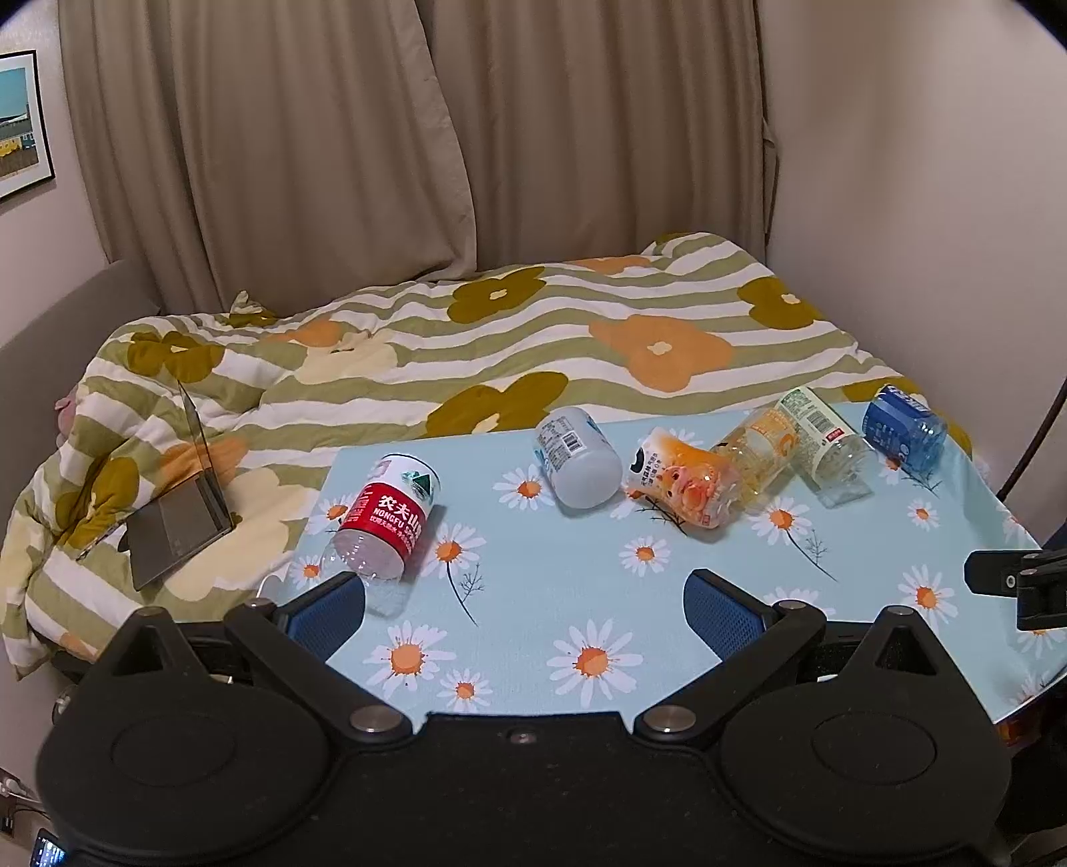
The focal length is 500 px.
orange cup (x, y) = (687, 476)
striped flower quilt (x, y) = (467, 333)
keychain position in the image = not in view
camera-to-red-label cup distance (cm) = 37.5
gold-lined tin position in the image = gold-lined tin not found
